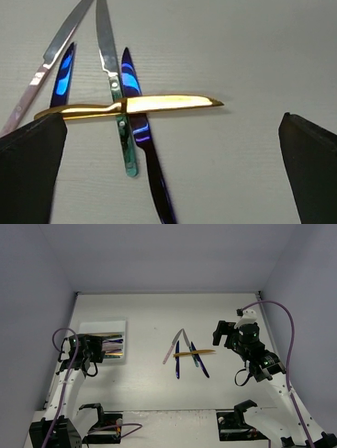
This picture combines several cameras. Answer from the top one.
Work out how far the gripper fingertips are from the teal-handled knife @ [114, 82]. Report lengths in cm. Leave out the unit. 27.4
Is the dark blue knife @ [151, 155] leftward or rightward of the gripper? left
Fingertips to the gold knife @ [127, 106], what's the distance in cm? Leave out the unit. 25.6
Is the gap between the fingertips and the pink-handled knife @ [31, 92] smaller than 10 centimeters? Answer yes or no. No.
